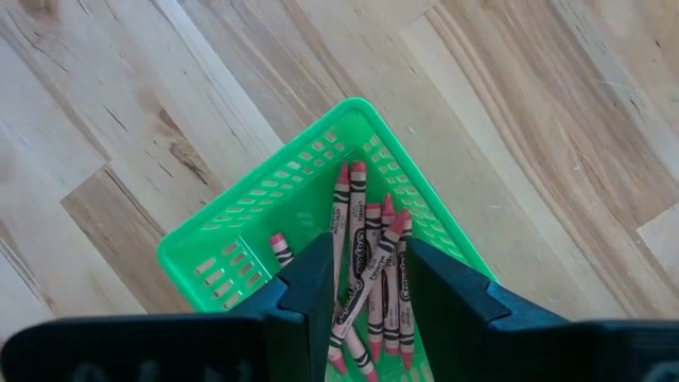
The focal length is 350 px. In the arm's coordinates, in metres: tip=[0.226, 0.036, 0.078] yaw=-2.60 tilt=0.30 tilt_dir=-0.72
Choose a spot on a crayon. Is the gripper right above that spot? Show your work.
Crayon: at (373, 208)
Going straight down, the gripper lands at: (379, 214)
Gap right in the image ~ -0.004 m
Gap up in the image ~ 0.003 m
Image right, in the arm's axes = (cos(yaw), sin(yaw)) = (cos(-2.60), sin(-2.60)) = (-0.857, -0.516)
Image up, in the arm's axes = (-sin(yaw), cos(yaw)) = (0.516, -0.857)
Move = gap right * image right + gap up * image up = -0.004 * (-0.857, -0.516) + 0.003 * (0.516, -0.857) = (0.005, -0.001) m
New position = tip + move = (0.226, 0.036) + (0.005, -0.001) = (0.231, 0.035) m
Length of the move = sqrt(0.005**2 + (-0.001)**2) = 0.005 m
Lined up (within 0.02 m)? 0.005 < 0.02, so yes
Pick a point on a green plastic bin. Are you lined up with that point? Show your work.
Green plastic bin: at (215, 255)
Going straight down, the gripper lands at: (379, 214)
Gap right in the image ~ -0.084 m
Gap up in the image ~ -0.019 m
Image right, in the arm's axes = (cos(yaw), sin(yaw)) = (cos(-2.60), sin(-2.60)) = (-0.857, -0.516)
Image up, in the arm's axes = (-sin(yaw), cos(yaw)) = (0.516, -0.857)
Move = gap right * image right + gap up * image up = -0.084 * (-0.857, -0.516) + (-0.019) * (0.516, -0.857) = (0.062, 0.060) m
New position = tip + move = (0.226, 0.036) + (0.062, 0.060) = (0.288, 0.096) m
Length of the move = sqrt(0.062**2 + 0.060**2) = 0.086 m
Lined up (within 0.02 m)? 0.086 >= 0.02, so no
